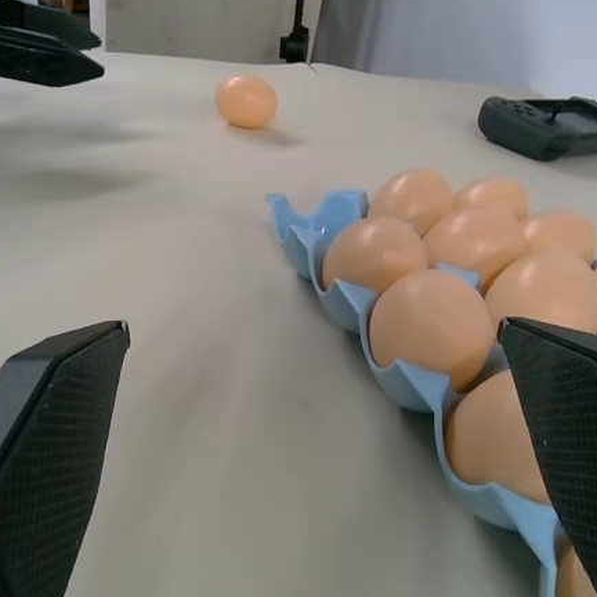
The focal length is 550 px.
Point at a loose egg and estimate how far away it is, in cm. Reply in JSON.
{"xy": [245, 98], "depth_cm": 43.5}
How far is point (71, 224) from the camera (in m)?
0.283
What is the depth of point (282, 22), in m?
1.038
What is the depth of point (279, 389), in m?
0.206
